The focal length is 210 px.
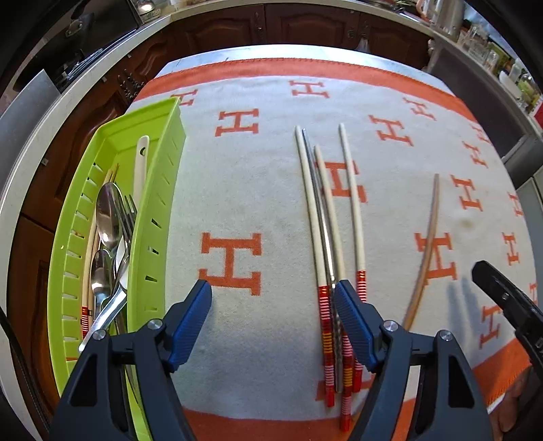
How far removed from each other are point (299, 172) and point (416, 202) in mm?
114

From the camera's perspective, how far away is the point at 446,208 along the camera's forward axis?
6.05 inches

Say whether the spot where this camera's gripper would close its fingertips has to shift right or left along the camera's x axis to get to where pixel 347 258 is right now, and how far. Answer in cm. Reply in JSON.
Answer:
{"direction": "right", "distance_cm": 5.7}

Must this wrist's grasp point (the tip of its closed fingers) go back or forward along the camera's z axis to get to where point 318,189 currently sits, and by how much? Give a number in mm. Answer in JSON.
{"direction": "forward", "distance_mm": 34}

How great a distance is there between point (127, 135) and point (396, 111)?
0.340m

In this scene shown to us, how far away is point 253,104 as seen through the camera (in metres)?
0.212

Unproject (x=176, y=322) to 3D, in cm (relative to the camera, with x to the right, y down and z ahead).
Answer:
(-4.0, 4.0, 7.7)

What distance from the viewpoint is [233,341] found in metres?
0.126

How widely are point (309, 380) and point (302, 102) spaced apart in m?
0.270

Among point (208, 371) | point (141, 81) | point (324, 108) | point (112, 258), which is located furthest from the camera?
point (141, 81)

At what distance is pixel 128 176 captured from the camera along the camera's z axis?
0.183 meters

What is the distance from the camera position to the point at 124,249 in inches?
5.44

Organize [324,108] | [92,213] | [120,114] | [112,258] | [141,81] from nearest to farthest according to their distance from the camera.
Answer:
[112,258] → [92,213] → [324,108] → [120,114] → [141,81]

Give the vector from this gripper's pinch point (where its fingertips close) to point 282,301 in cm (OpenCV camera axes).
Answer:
(0.9, 1.4, 0.5)

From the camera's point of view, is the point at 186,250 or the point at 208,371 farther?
the point at 186,250

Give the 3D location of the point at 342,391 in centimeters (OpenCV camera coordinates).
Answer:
(5.1, 11.4, 10.7)

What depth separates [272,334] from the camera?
12.8 cm

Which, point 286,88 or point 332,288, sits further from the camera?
point 286,88

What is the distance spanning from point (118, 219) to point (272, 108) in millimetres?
195

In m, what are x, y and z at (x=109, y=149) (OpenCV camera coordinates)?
(-0.196, -0.098, 0.185)

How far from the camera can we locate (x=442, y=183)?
0.164 m

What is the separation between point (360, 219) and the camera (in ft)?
0.499

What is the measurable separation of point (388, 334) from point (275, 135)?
0.188 meters

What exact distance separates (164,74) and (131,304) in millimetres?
420

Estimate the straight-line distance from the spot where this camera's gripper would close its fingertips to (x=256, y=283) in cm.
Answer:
1.4

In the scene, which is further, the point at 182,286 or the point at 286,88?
the point at 286,88

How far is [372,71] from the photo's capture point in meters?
0.251
